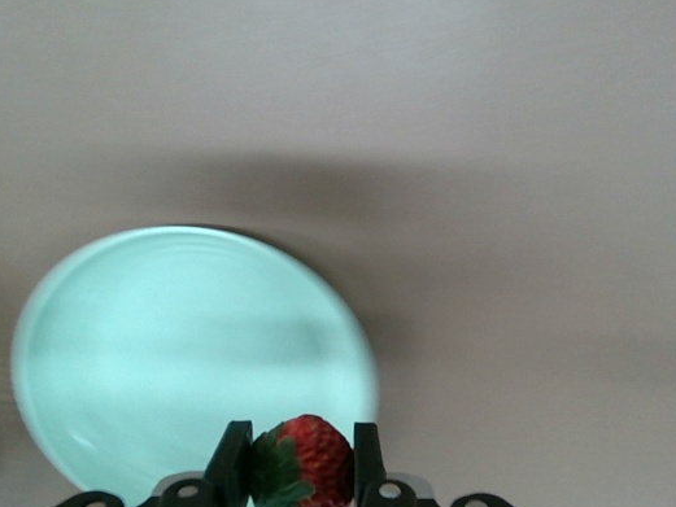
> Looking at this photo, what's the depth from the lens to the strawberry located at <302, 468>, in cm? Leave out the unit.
13.7
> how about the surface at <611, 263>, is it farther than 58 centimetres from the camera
no
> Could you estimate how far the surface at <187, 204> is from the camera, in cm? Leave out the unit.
27.5
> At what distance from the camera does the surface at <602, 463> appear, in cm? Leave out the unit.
32.6
